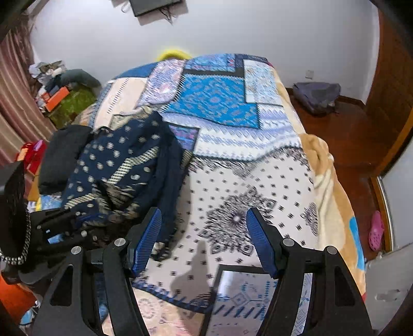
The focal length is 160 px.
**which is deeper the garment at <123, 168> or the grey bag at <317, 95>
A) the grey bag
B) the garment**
A

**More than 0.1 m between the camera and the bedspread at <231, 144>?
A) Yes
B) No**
A

